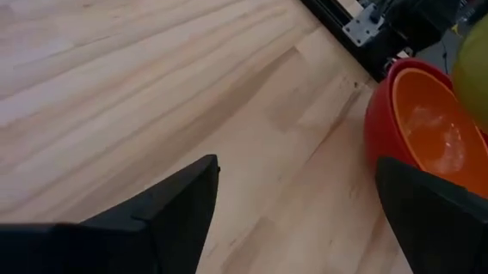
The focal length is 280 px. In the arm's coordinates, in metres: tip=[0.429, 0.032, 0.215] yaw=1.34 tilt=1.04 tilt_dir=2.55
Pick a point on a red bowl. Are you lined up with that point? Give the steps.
Red bowl: at (385, 143)
Going straight down, the gripper lands at: (175, 250)
Gap right in the picture ≈ 0.219 m
Gap up in the picture ≈ 0.131 m
Picture right, in the arm's axes = (cos(yaw), sin(yaw)) = (cos(1.34), sin(1.34)) = (0.229, 0.973)
Picture up, in the arm's axes = (-sin(yaw), cos(yaw)) = (-0.973, 0.229)
Move = gap right × picture right + gap up × picture up = 0.219 × (0.229, 0.973) + 0.131 × (-0.973, 0.229) = (-0.077, 0.243) m
New position = tip + move = (0.429, 0.032) + (-0.077, 0.243) = (0.352, 0.275) m
Distance to move = √((-0.077)² + 0.243²) = 0.255 m
Lined up (within 0.02 m)? 0.255 ≥ 0.02, so no
